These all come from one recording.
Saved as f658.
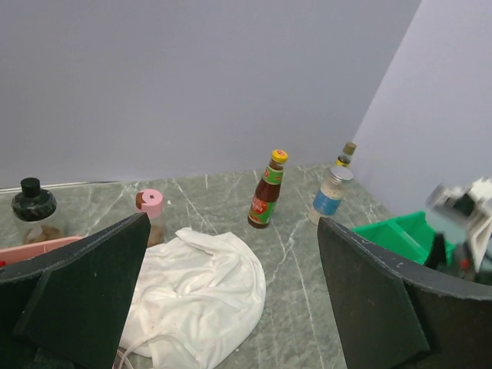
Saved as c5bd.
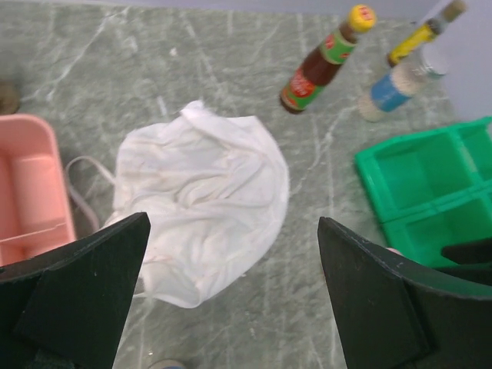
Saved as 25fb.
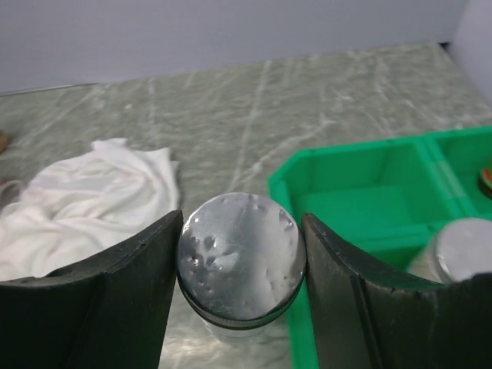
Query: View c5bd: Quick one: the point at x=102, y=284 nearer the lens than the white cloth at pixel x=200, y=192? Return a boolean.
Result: true
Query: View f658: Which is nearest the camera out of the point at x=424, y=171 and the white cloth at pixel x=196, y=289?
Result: the white cloth at pixel x=196, y=289
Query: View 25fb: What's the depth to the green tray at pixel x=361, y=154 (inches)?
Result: about 13.8 in
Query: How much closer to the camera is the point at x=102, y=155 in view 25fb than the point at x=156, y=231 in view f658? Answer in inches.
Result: 4.8 in
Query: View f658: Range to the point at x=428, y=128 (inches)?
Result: about 30.7 in
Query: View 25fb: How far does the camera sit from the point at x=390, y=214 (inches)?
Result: about 14.7 in
